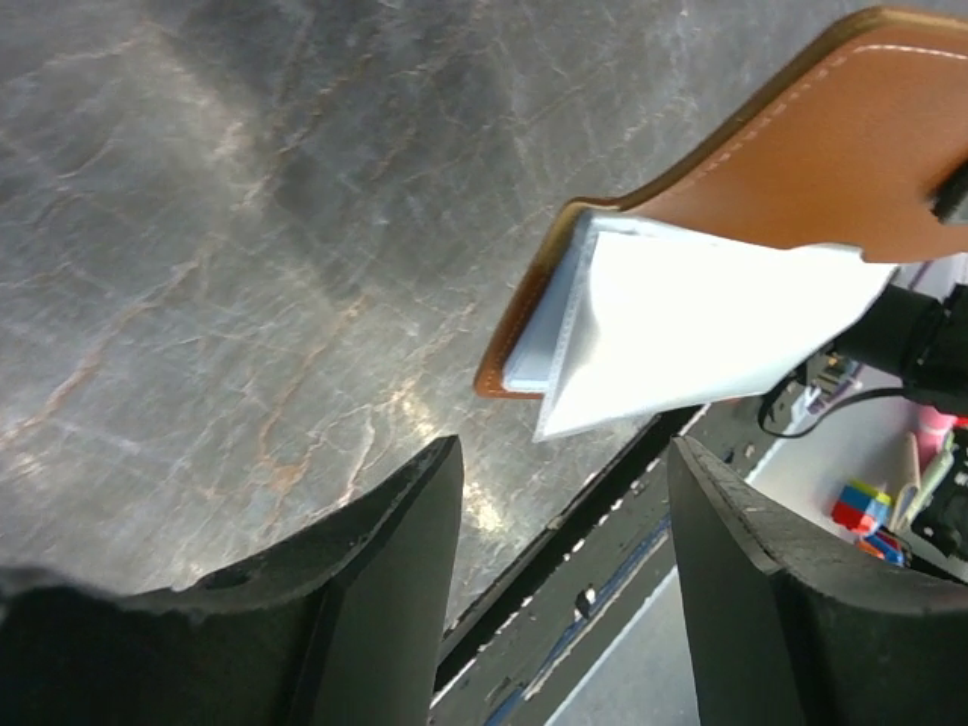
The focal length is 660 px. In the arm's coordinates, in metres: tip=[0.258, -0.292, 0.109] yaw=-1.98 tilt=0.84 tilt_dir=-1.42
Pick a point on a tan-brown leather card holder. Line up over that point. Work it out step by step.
Tan-brown leather card holder: pixel (912, 83)
Spot straight below the gripper: (351, 320)
Error right in the image ≈ 0.013 m
Error up in the image ≈ 0.078 m
Image right, in the arm's axes = (cos(yaw), sin(yaw)) = (cos(-1.98), sin(-1.98)) = (-0.398, -0.917)
Image up, in the arm's axes = (-sin(yaw), cos(yaw)) = (0.917, -0.398)
Move = error right × image right + error up × image up = 0.013 × (-0.398, -0.917) + 0.078 × (0.917, -0.398) = (0.066, -0.043) m
Target = tip + move = (0.258, -0.292) + (0.066, -0.043) = (0.324, -0.335) m
Distance to move = √(0.066² + (-0.043)²) = 0.079 m
Lined up before the move (within 0.02 m)? 0.079 ≥ 0.02, so no
